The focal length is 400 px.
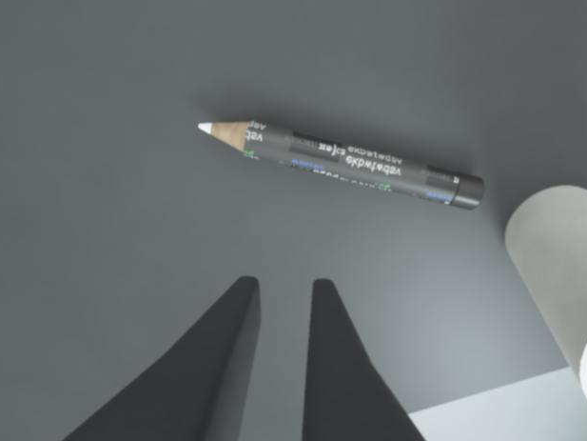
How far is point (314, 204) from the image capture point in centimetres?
22.0

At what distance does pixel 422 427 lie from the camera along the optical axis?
125.4 centimetres

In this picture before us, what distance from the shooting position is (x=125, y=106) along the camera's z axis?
8.05 inches

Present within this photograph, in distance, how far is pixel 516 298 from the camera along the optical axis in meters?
0.24

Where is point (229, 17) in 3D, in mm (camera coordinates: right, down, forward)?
(-28, -92, 184)

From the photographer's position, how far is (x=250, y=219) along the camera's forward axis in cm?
22.7

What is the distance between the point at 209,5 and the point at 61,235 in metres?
0.15

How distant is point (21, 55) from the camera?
0.20m

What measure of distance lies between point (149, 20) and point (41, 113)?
0.246 ft

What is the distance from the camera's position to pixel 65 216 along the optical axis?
0.23 m

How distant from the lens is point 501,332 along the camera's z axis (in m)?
0.25

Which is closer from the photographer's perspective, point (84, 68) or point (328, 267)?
point (84, 68)

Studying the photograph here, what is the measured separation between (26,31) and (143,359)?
0.20 metres

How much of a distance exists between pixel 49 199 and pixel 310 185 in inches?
5.68

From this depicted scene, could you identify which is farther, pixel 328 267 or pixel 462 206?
pixel 328 267

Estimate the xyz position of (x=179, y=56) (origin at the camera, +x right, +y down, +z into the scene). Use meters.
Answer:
(-0.053, -0.077, 0.192)
